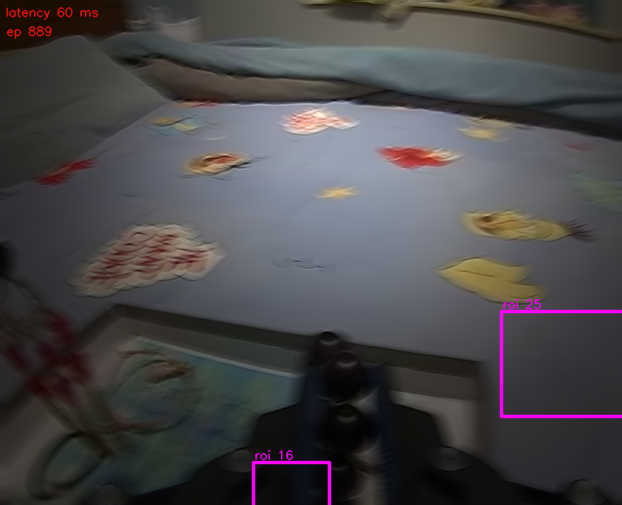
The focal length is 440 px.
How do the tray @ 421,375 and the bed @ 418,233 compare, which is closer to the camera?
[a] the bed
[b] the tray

b

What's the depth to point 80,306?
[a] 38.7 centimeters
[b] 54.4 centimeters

a

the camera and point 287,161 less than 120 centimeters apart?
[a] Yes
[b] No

a

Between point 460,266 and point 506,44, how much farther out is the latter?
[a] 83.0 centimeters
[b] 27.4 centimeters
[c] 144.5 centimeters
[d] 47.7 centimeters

c

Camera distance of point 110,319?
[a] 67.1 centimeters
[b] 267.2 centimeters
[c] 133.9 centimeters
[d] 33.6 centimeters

d

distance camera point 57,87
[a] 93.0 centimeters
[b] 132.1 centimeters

a

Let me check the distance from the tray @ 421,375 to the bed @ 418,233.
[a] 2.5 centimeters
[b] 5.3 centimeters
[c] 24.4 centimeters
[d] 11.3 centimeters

c

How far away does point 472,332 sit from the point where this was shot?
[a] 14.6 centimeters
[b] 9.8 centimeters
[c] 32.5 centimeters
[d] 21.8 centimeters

c

